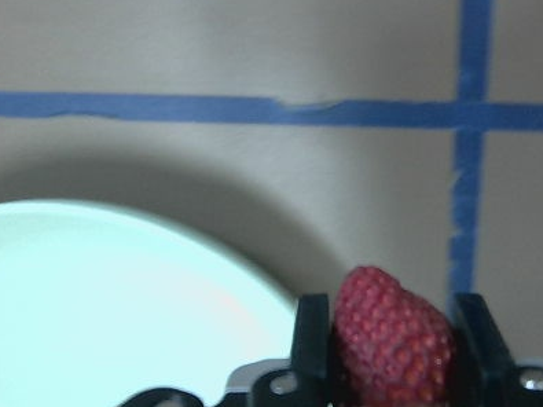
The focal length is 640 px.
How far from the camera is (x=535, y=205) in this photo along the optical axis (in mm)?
210

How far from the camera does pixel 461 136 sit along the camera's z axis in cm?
20.4

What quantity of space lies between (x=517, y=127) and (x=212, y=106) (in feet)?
0.330

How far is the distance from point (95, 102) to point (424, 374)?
153 mm

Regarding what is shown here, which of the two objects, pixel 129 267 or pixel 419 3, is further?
pixel 129 267

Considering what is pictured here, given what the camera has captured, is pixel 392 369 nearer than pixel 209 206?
Yes

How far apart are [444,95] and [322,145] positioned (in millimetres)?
44

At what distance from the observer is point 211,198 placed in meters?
0.236

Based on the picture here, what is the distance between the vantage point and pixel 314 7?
0.195 metres

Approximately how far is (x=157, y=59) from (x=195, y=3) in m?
0.024

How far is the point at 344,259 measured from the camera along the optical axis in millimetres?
237

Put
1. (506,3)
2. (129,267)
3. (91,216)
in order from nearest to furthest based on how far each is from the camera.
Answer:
(506,3) < (91,216) < (129,267)

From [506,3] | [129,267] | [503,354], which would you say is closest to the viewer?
[503,354]

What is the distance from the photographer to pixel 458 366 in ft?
0.436

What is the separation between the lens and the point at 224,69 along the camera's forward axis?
0.211m

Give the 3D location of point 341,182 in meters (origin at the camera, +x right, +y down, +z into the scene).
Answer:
(0.024, -0.007, 0.222)

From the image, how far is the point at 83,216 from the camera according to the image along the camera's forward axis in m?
0.221

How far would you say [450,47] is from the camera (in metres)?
0.191

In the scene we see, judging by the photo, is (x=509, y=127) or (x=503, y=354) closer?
(x=503, y=354)

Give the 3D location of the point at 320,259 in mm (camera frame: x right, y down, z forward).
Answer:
(18, 21, 239)

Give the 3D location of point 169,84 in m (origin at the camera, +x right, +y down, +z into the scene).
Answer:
(-0.034, -0.040, 0.218)

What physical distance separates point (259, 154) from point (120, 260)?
6.8 cm

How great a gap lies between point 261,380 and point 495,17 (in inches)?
5.11
